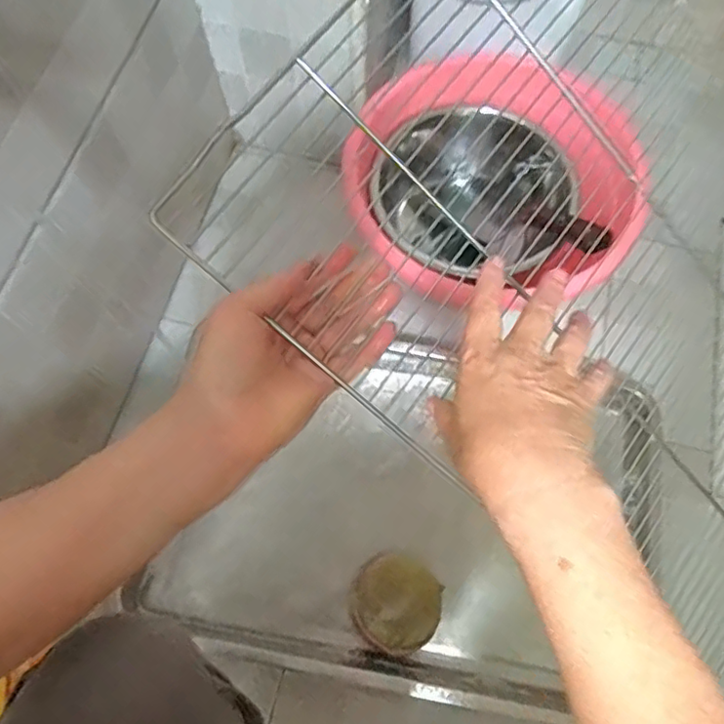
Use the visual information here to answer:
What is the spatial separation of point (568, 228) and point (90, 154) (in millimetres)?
565

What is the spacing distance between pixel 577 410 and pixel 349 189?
543 millimetres

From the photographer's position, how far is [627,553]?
256mm

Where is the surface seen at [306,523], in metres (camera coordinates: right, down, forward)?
(-0.065, 0.189, 0.693)

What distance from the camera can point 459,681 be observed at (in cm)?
64.4

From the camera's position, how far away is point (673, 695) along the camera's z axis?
0.758 feet

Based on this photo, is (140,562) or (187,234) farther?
(187,234)

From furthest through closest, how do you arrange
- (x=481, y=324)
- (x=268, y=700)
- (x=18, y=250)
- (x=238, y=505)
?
1. (x=238, y=505)
2. (x=268, y=700)
3. (x=18, y=250)
4. (x=481, y=324)

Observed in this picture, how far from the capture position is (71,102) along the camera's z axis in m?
0.533

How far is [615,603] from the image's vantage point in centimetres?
24.6

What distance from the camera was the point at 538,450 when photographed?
0.900 feet

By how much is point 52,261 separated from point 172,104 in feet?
0.912

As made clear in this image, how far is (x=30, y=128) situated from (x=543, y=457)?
0.486 meters

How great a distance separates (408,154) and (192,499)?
0.639 metres

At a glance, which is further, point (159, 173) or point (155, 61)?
point (159, 173)

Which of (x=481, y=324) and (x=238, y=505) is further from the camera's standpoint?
(x=238, y=505)

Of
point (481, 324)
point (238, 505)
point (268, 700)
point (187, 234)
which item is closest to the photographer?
point (481, 324)

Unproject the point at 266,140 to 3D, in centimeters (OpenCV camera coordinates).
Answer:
(-14.7, -34.3, 91.3)

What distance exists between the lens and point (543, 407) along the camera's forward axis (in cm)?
29.9

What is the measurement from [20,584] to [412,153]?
0.709 metres

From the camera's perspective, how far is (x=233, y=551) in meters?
0.691

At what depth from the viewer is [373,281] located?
14.70 inches

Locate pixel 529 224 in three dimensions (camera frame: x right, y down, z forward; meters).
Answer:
(0.220, -0.180, 0.778)
